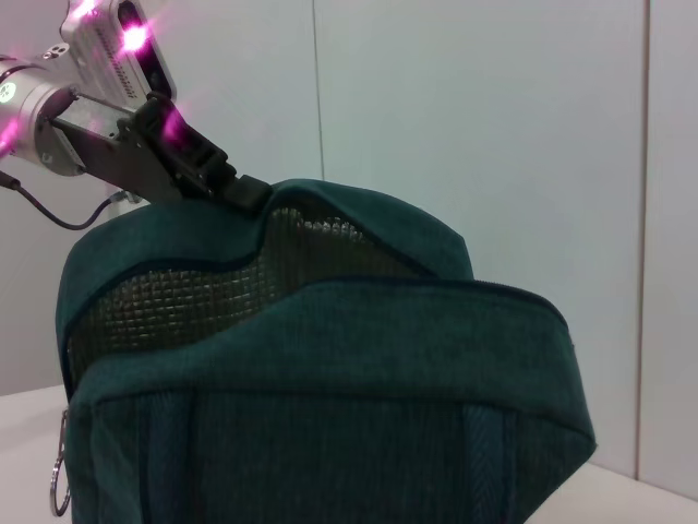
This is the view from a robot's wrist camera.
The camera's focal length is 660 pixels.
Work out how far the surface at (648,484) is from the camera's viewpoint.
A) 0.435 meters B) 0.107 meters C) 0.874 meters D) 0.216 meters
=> A)
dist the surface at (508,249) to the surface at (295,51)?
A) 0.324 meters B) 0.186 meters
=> A)
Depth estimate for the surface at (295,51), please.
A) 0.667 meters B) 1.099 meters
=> A)
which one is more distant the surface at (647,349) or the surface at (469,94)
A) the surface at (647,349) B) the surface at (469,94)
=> B)
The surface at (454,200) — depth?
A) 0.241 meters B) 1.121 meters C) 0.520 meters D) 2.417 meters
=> C)
